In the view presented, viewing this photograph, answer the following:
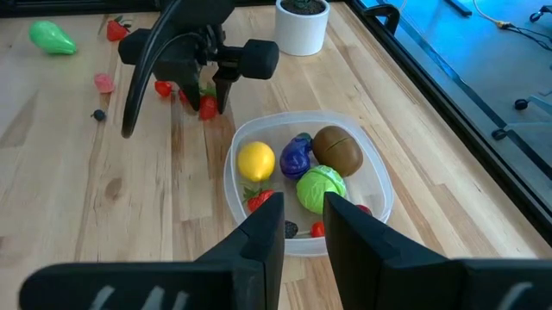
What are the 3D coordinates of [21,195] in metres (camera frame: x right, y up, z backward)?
(-0.288, -0.044, -0.310)

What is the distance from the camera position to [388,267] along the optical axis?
5.5cm

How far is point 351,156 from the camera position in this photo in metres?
0.316

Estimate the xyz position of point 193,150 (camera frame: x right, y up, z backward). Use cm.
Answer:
(-11.4, 0.9, -36.8)

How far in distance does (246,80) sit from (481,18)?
3554mm

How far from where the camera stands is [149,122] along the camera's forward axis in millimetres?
393

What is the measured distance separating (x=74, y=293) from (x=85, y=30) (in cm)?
65.8

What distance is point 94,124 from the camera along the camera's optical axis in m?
0.383

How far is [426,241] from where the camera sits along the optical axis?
0.311m

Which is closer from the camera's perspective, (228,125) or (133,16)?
(228,125)

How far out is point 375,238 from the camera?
0.068 m

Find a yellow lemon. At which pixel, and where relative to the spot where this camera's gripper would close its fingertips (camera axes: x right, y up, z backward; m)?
(257, 161), offset (-0.036, 0.013, -0.202)

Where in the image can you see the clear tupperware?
(252,221)

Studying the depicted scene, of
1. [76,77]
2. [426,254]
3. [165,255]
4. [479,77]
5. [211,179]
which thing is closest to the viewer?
[426,254]

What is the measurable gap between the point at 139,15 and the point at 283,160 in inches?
19.39

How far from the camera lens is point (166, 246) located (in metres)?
0.287

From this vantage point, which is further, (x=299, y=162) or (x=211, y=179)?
(x=211, y=179)

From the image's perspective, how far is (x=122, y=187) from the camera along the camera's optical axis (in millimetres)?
326

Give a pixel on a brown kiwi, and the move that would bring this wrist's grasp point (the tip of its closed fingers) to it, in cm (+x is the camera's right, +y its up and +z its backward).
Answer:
(337,150), offset (5.4, 2.6, -20.8)

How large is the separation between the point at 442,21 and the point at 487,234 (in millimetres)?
3243
